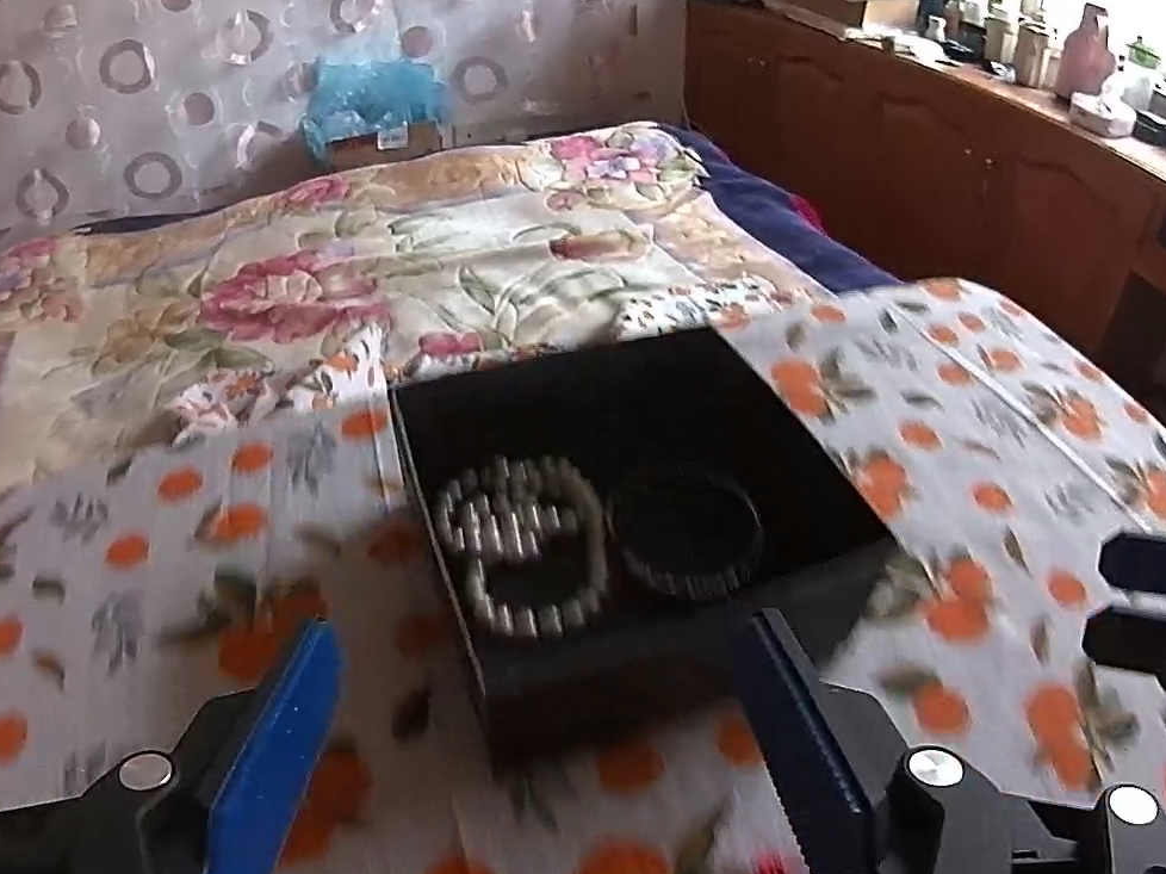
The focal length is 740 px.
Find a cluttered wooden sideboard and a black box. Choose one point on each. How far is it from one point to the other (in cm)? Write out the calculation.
Cluttered wooden sideboard: pixel (956, 162), depth ≈ 127.9 cm
Black box: pixel (671, 398), depth ≈ 28.8 cm
Gap in the image plane ≈ 99.2 cm
Depth gap = 127.9 − 28.8 = 99.1 cm
Distance = √(gap in the image plane² + depth gap²) = √(99.2² + 99.1²) = 140.2 cm
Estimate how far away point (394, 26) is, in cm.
173.1
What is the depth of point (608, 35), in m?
1.898
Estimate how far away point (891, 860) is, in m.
0.063
